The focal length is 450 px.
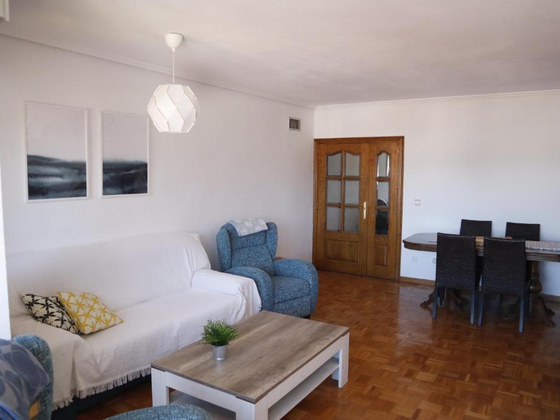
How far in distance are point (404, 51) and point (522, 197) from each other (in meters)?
2.81

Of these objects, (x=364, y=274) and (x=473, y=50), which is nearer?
(x=473, y=50)

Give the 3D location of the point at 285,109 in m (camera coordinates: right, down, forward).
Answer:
(0.07, -1.30, 5.85)

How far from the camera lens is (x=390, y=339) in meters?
3.98

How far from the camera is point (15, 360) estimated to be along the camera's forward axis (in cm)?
155

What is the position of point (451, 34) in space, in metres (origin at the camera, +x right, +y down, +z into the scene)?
(1.12, -1.15, 2.98)

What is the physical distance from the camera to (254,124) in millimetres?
5276

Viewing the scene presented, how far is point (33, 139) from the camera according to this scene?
315 cm

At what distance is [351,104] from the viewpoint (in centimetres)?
618

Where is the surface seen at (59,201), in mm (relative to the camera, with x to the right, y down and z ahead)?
(-1624, -63, 3338)

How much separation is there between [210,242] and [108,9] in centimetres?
258

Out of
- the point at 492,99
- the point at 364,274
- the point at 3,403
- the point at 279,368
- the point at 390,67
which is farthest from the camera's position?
the point at 364,274

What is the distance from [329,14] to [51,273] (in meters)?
2.45

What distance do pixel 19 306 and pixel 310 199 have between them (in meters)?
4.38

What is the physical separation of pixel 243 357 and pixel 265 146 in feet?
10.9

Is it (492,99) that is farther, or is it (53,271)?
(492,99)

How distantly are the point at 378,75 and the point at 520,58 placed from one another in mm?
1198

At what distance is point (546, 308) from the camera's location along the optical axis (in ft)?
15.4

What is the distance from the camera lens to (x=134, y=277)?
3565 mm

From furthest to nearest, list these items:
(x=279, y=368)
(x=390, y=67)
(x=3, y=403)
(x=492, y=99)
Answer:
1. (x=492, y=99)
2. (x=390, y=67)
3. (x=279, y=368)
4. (x=3, y=403)

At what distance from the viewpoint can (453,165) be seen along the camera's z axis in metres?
5.64

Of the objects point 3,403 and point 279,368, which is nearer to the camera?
point 3,403

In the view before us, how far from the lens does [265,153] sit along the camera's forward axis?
5523mm
